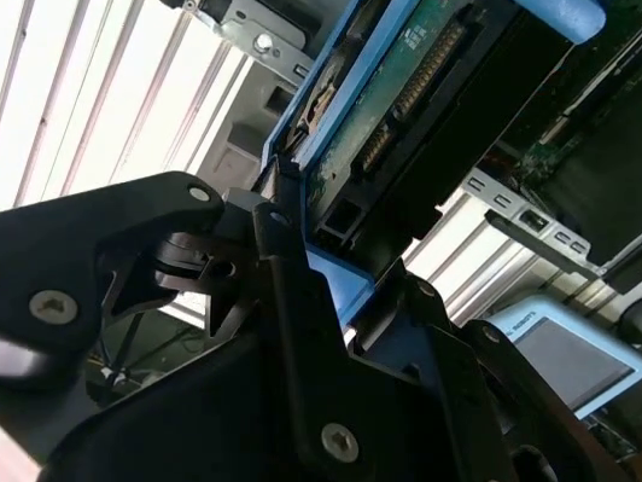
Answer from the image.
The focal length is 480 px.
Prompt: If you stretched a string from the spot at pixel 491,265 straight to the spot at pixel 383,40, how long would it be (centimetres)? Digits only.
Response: 45.8

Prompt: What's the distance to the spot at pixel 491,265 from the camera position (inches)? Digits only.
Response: 21.8

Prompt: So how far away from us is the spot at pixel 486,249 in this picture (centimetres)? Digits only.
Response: 54.2

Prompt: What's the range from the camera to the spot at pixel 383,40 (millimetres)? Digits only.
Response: 140

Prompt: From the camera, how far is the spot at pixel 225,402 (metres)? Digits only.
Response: 0.070

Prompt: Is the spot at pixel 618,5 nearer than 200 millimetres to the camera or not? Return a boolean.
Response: false

